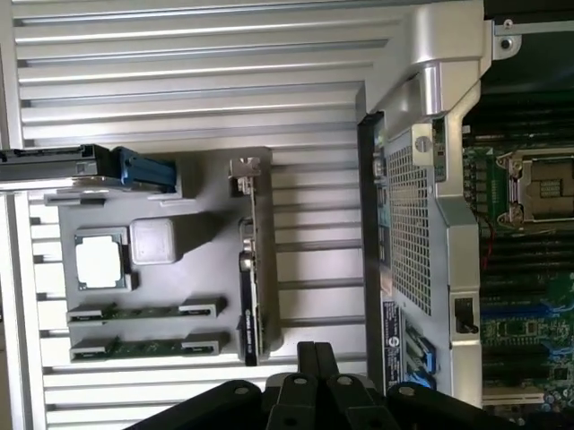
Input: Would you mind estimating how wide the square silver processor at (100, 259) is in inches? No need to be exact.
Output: 2 in
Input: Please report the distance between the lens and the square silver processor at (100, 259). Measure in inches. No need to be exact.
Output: 14 in
